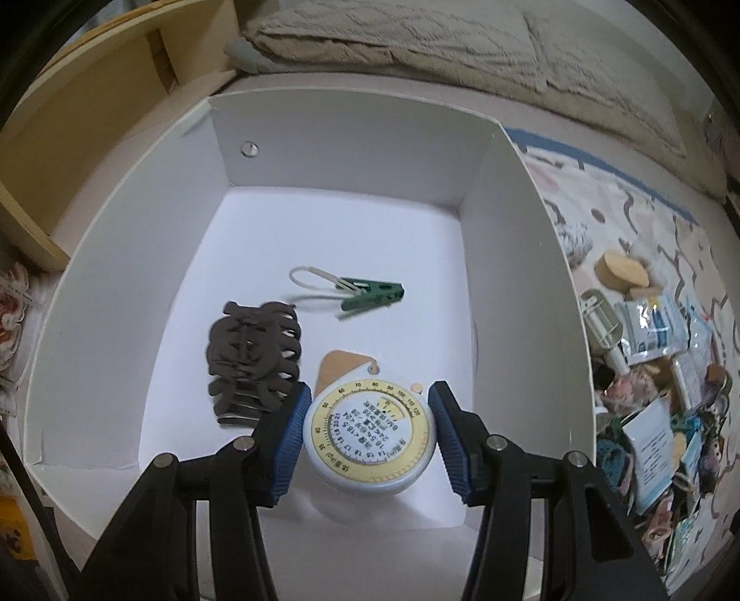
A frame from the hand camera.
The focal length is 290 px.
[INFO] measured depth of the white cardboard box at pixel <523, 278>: 6.0 in.
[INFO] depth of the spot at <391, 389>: 4.3 in.
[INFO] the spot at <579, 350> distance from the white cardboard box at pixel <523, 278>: 2.6 in.
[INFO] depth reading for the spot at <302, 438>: 3.9 in.
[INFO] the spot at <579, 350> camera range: 3.9 in.
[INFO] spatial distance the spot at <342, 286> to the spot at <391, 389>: 4.7 in.
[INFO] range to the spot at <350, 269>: 9.1 in.
